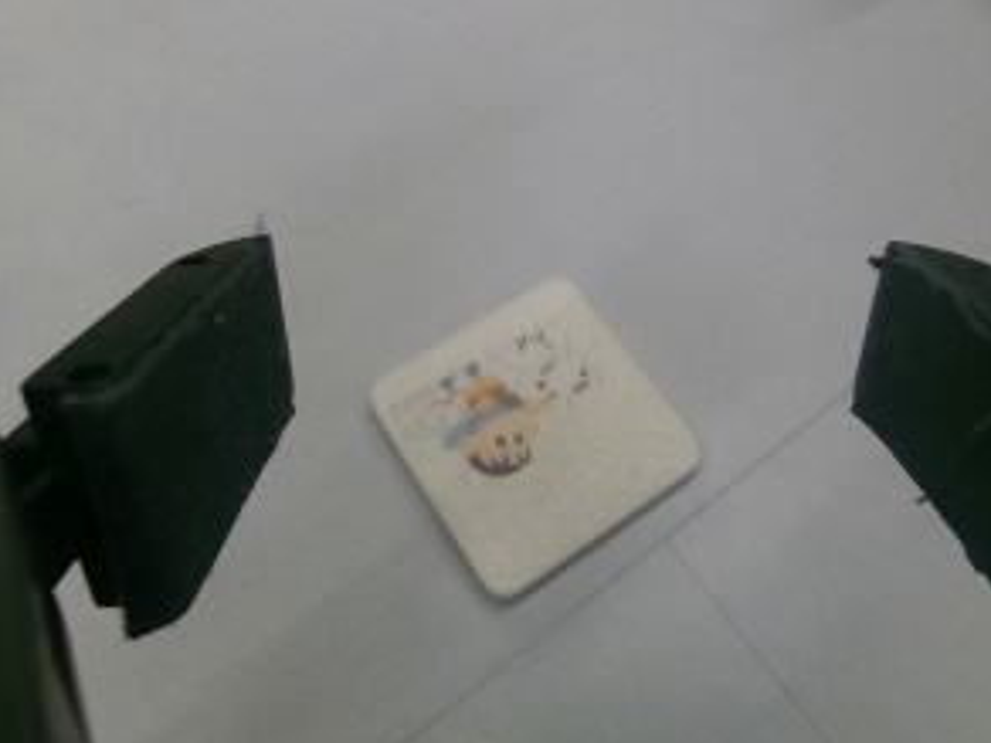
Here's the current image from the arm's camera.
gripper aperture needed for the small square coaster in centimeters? 5.6
